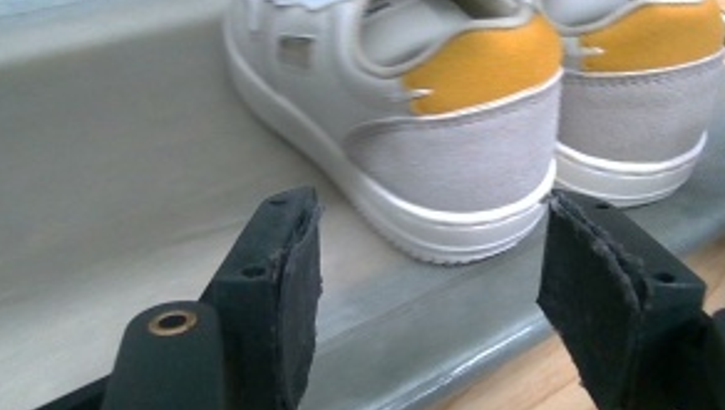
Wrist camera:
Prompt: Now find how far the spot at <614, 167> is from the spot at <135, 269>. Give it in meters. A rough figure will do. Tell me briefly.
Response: About 0.15 m apart.

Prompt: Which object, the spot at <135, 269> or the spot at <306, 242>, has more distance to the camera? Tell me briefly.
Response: It would be the spot at <135, 269>.

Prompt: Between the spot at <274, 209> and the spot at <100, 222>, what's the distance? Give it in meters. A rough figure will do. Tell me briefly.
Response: Roughly 0.10 m in a straight line.

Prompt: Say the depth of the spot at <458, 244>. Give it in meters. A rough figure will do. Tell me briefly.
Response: That's 0.16 m.

